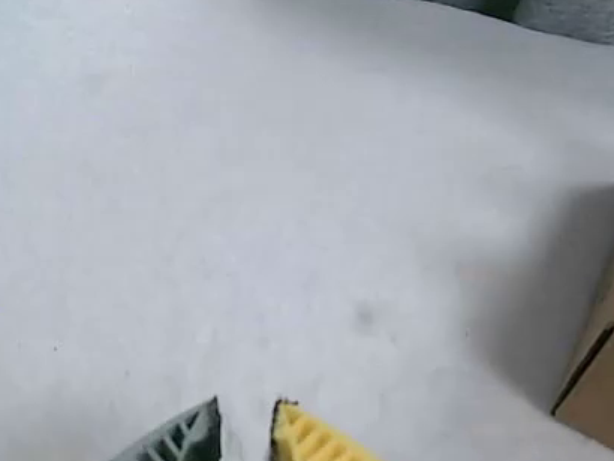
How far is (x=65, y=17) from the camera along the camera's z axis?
38.5cm

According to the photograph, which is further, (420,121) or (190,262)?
(420,121)

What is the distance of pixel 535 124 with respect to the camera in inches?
13.92

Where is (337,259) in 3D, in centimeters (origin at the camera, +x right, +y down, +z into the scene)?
(1.2, 1.2, 26.9)

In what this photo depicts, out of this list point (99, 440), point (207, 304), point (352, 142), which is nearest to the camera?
point (99, 440)

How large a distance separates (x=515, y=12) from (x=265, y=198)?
9.31 inches

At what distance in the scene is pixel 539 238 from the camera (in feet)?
0.956

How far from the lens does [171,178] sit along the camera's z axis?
0.968 ft

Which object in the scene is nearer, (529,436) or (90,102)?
(529,436)

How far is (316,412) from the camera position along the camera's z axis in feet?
0.714

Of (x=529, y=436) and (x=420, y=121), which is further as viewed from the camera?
(x=420, y=121)

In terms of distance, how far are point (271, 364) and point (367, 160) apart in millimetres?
125

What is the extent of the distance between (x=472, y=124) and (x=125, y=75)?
177mm

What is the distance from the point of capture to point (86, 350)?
0.738ft

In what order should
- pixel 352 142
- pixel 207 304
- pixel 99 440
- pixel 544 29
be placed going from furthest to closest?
pixel 544 29
pixel 352 142
pixel 207 304
pixel 99 440

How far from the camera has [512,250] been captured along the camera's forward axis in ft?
0.933

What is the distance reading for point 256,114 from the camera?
33.6 centimetres

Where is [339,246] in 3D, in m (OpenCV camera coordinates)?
(0.013, 0.006, 0.275)

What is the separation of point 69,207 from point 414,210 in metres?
0.145

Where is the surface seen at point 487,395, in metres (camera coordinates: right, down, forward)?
(0.061, 0.056, 0.230)

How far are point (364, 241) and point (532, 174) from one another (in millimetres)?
97

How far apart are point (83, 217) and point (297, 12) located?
20.9 cm

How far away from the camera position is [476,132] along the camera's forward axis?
1.129 feet
